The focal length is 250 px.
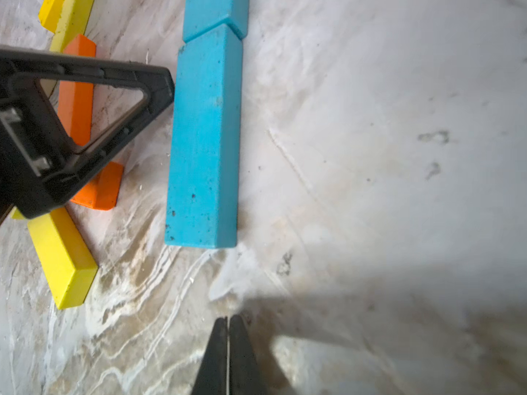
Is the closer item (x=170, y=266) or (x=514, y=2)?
(x=514, y=2)

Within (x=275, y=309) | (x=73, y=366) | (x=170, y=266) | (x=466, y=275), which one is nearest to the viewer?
(x=466, y=275)

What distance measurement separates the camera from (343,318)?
0.272 feet

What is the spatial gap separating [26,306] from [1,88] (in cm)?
19.9

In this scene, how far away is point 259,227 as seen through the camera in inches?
3.91

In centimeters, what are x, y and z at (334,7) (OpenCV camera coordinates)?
(2.6, -6.8, 9.7)

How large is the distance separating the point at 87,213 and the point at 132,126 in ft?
0.278

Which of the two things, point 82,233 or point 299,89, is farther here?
point 82,233

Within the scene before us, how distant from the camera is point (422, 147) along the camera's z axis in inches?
3.13

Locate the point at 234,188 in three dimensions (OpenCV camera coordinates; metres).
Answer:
(-0.013, -0.004, 0.103)

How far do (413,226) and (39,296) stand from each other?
255mm

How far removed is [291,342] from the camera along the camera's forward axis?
0.089 m

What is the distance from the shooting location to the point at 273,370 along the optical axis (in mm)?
90

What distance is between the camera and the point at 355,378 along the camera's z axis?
0.079 meters

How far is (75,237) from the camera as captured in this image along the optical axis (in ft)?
0.501

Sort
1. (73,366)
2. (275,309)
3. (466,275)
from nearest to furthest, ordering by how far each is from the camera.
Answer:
(466,275), (275,309), (73,366)

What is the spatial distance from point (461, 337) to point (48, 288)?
0.796 feet

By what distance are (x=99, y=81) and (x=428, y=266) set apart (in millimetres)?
137

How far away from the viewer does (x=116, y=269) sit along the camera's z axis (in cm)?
13.7

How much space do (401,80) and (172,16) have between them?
0.135 metres

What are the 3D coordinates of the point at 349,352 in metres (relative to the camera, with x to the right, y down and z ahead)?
(0.025, 0.044, 0.081)

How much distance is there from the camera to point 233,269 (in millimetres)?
102

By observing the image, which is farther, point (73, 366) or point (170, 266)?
point (73, 366)
